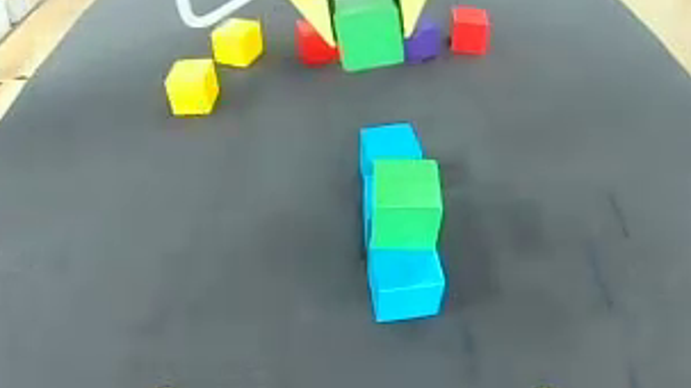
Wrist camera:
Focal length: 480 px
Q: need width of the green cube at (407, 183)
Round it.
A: 3 cm
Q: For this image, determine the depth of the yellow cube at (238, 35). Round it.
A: 36 cm
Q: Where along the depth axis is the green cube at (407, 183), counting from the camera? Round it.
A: 21 cm
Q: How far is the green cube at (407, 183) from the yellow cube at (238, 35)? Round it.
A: 24 cm
